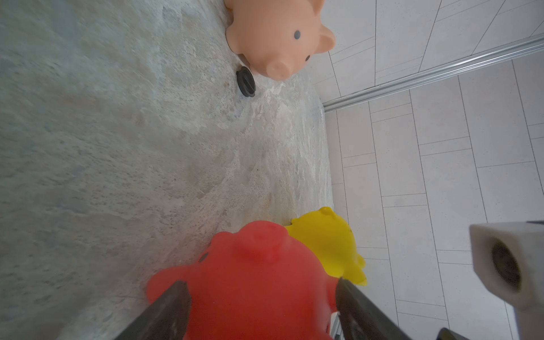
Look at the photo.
<question>Please give the three-axis offset from the jaws to the peach-pink piggy bank.
(1) right by 1 cm, down by 13 cm, forward by 17 cm
(2) right by 1 cm, up by 13 cm, forward by 17 cm</question>
<answer>2</answer>
